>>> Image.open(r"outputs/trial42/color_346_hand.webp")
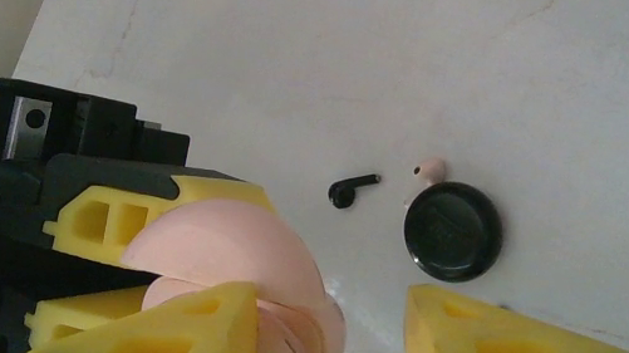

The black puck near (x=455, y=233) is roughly 4.8 cm across.
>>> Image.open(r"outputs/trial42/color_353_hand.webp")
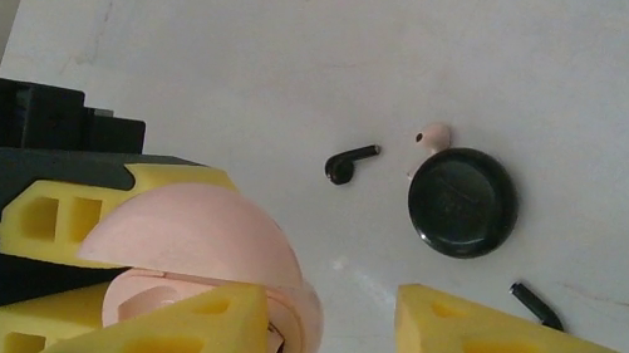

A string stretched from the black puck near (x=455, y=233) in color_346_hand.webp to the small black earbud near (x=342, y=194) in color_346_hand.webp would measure 7.6 cm.
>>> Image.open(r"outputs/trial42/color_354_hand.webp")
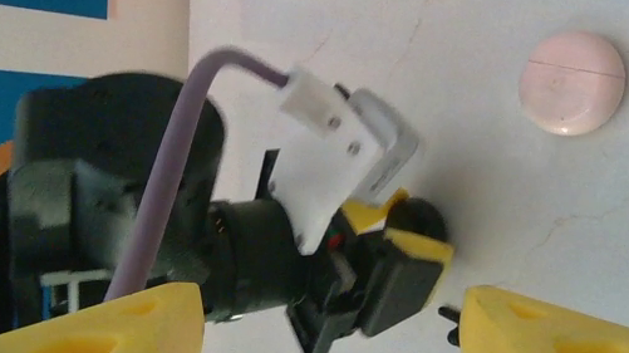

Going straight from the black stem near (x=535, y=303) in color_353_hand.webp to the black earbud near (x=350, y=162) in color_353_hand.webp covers 11.2 cm.
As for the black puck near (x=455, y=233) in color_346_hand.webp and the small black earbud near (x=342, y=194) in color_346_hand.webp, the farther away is the small black earbud.
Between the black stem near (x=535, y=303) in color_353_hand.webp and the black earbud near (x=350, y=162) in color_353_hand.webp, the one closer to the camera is the black stem.
